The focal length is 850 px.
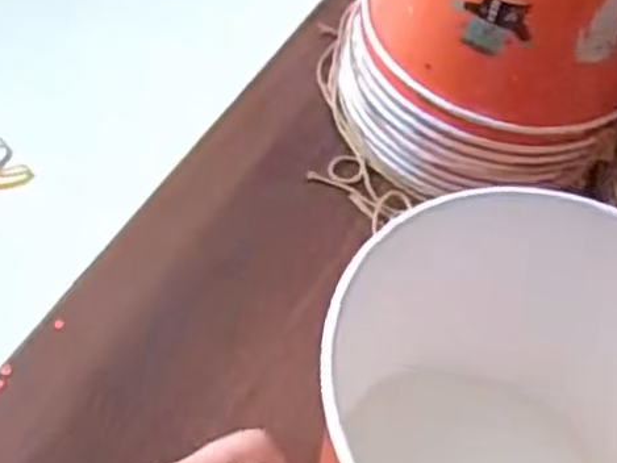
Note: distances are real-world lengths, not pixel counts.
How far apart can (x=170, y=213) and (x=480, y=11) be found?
0.19m

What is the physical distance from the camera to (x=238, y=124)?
515 millimetres

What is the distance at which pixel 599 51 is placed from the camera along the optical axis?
0.41 meters

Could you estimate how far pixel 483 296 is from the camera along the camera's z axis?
0.35 metres

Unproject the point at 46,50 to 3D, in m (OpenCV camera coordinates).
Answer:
(-0.218, -0.150, 0.680)

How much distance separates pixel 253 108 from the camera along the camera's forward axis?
52.6 centimetres

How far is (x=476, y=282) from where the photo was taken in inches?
13.71

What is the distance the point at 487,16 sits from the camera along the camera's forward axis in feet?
1.33

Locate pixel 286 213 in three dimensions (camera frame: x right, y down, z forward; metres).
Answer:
(-0.013, -0.011, 0.482)

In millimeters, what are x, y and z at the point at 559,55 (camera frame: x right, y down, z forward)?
(121, -86, 417)

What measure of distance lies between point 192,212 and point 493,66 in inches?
6.94

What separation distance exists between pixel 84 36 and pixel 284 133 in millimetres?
282

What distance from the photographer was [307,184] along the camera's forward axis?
496 millimetres

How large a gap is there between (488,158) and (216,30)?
389 mm

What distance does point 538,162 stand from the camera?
465 millimetres

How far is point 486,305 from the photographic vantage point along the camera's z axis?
0.35 metres
